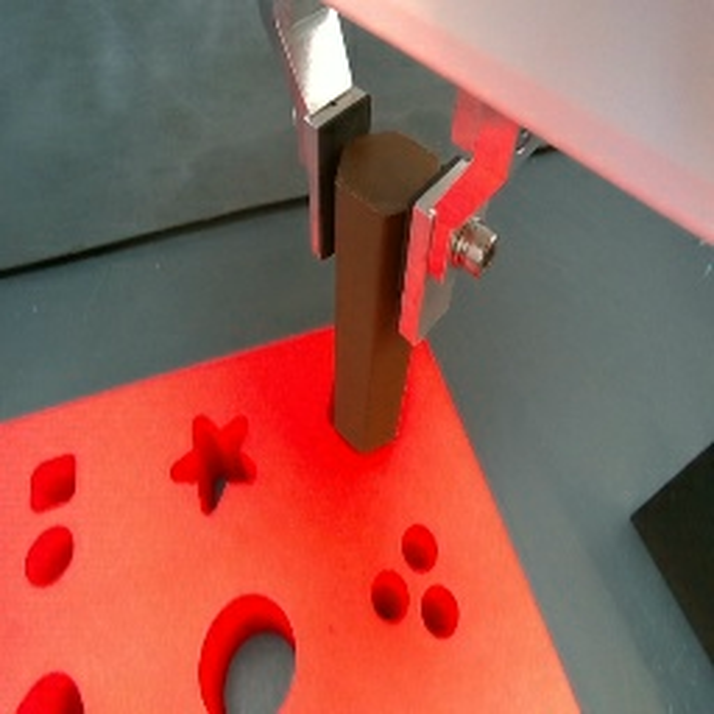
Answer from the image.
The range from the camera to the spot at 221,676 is 7.5 inches.
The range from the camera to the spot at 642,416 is 11.0 inches.
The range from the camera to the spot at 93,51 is 11.6 inches.
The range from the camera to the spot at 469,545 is 7.3 inches.
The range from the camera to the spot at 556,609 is 8.7 inches.
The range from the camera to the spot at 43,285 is 12.0 inches.
